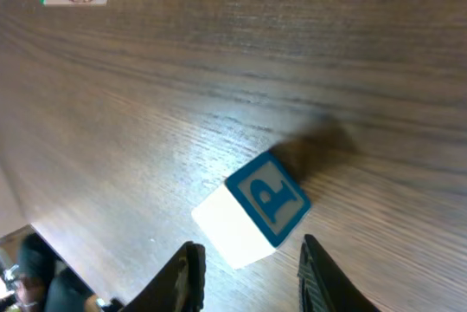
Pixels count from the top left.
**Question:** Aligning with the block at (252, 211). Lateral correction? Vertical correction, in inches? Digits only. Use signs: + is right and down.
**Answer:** [0.2, -0.5]

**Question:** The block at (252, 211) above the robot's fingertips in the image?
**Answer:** yes

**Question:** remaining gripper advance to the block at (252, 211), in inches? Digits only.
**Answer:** 0.3

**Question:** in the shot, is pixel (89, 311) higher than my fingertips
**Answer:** no

